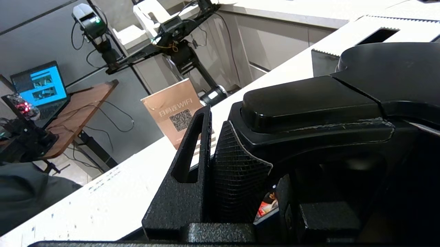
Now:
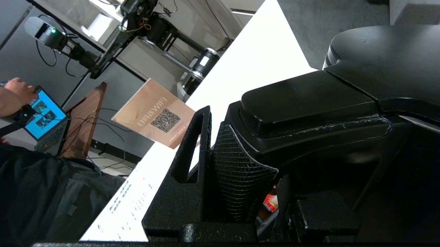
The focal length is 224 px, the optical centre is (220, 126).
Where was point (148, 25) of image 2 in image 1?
[176, 48]
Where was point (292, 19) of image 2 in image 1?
[317, 71]
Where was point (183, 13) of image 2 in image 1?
[206, 50]
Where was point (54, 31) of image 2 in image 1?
[98, 21]
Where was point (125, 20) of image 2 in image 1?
[159, 37]
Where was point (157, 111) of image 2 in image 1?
[180, 108]
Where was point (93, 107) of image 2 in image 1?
[97, 97]
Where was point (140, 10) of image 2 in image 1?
[175, 34]
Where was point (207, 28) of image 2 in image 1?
[221, 71]
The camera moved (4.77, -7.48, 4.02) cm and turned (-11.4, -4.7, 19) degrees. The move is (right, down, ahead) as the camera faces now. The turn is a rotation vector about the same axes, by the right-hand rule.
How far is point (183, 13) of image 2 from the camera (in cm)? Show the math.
Match in image 1: (206, 50)
Lens distortion: small
With the camera's turn undone = (206, 50) rotated by (11.4, 4.7, -19) degrees = (190, 4)
Shift in y = 4 − 13 = -9 px, too small to triangulate
Depth by eye ≈ 166.0 cm
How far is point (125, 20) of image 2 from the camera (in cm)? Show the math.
Match in image 1: (159, 37)
Lens distortion: small
With the camera's turn undone = (159, 37) rotated by (11.4, 4.7, -19) degrees = (138, 9)
Shift in x = 138 − 125 = 13 px
Pixels from centre = 138 − 220 = -82 px
Depth = (focal length × move right − pixels from centre × move ahead) ÷ shift = (224 × 4.77 − (-82) × 4.02) ÷ 13 = (1068.48 − (-329.64)) ÷ 13 = 1398.12 ÷ 13 = 107.5 cm
